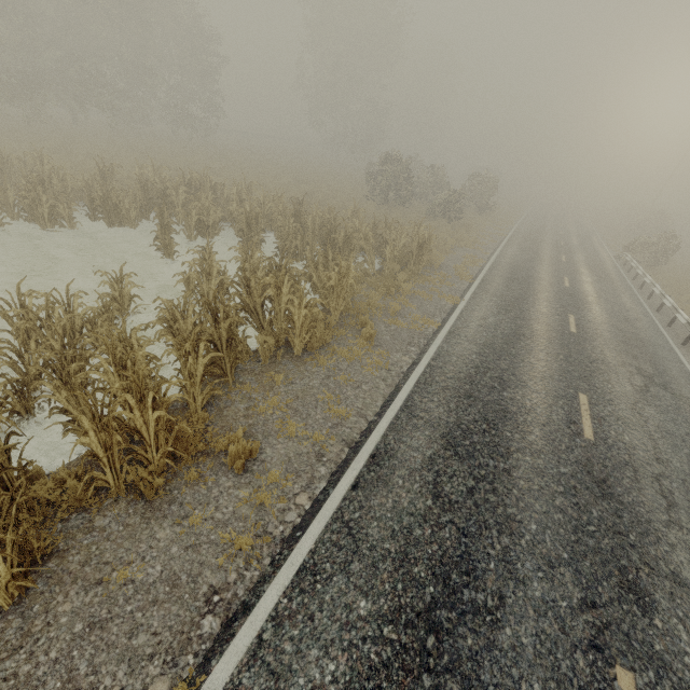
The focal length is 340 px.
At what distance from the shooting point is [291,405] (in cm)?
657

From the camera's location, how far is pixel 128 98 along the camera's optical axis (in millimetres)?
29000

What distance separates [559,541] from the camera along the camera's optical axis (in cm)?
490

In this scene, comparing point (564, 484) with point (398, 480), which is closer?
point (398, 480)

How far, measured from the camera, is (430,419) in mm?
6668

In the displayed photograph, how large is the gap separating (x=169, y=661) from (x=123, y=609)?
738 millimetres

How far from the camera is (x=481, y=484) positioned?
217 inches

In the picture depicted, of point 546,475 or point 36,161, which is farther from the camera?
point 36,161

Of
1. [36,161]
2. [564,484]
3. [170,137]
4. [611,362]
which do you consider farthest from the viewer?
[170,137]

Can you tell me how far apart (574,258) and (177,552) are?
25797 mm

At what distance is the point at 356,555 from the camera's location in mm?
4301

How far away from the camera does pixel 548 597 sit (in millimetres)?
4230

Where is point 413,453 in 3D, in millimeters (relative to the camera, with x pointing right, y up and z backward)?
(1166, -1845, -5875)

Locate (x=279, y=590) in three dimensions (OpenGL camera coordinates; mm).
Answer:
(-732, -2751, -3869)

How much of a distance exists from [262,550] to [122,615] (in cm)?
149

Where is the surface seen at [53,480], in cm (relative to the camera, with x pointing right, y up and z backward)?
(-377, -175, -446)

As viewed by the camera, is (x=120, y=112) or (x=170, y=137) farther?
(x=170, y=137)

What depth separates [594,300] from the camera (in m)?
15.2

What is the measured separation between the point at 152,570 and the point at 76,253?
11.8 m

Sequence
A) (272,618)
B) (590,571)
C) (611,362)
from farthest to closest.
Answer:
(611,362)
(590,571)
(272,618)
